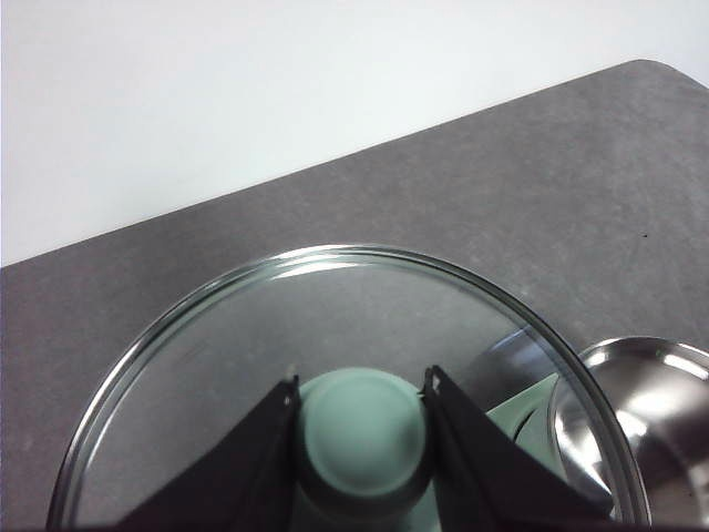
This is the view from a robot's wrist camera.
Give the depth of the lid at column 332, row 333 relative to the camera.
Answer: 47.2 centimeters
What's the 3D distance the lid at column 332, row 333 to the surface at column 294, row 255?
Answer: 31.0 centimeters
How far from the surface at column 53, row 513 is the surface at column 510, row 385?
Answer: 36.9 centimeters
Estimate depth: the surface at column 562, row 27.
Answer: 70.5 centimeters
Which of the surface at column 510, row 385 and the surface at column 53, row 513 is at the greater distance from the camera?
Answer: the surface at column 510, row 385
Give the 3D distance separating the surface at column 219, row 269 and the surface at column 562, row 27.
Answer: 57.3 centimeters
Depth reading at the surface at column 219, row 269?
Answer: 52.4 centimeters
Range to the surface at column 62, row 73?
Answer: 41.5 centimeters
